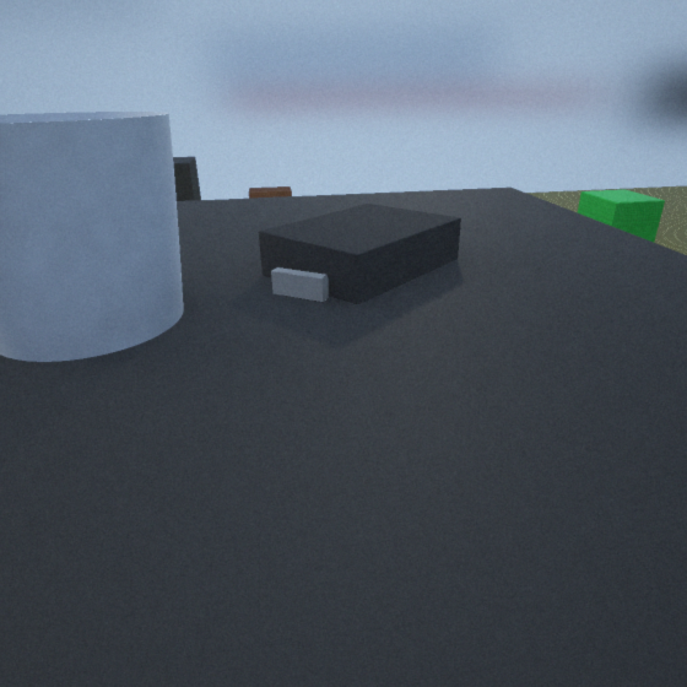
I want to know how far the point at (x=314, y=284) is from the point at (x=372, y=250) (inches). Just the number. 2.6
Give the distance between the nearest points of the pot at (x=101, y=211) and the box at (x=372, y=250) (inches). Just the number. 4.0
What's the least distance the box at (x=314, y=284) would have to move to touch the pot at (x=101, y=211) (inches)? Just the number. 3.5
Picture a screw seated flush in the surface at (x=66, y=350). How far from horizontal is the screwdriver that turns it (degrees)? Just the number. 6
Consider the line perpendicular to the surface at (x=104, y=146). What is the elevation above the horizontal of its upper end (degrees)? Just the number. 4
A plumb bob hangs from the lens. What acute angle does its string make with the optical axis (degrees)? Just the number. 63
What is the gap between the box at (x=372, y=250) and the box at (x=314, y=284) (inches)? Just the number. 0.2
